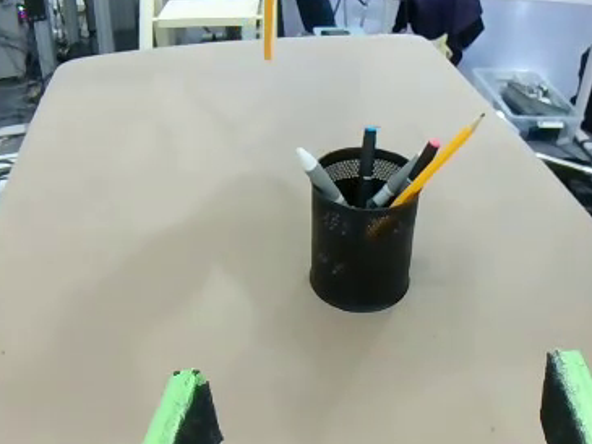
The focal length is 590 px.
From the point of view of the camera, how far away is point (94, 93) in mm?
758

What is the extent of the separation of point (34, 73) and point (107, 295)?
2.651 metres

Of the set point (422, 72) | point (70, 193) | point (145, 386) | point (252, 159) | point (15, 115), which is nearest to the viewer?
point (145, 386)

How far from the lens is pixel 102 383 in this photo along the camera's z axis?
0.390 meters

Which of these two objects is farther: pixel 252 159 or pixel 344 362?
pixel 252 159

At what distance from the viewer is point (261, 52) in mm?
862

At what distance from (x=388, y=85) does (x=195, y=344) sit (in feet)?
1.598

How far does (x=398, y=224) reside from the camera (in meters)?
0.405

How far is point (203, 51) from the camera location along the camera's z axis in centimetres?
87.1

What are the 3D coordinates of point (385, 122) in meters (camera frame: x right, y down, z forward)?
(0.104, -0.118, 0.683)

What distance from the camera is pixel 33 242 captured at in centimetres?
51.1

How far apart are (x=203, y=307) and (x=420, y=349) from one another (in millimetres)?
168

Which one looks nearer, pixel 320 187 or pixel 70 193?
pixel 320 187

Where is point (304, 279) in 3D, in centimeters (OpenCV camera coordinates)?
(0.6, 4.6, 47.2)

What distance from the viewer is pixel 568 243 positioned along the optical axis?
1.651 ft

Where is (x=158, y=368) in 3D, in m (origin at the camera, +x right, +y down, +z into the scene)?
(-0.099, 0.102, 0.400)

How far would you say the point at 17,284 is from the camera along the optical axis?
0.468 meters

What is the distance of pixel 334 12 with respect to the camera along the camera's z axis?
3066 mm

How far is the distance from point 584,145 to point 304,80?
6.483 ft

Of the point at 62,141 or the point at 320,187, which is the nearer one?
the point at 320,187

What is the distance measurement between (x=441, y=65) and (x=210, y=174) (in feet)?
1.399

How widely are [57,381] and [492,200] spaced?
42.5cm

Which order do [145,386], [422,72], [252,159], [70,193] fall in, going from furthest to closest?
[422,72], [252,159], [70,193], [145,386]
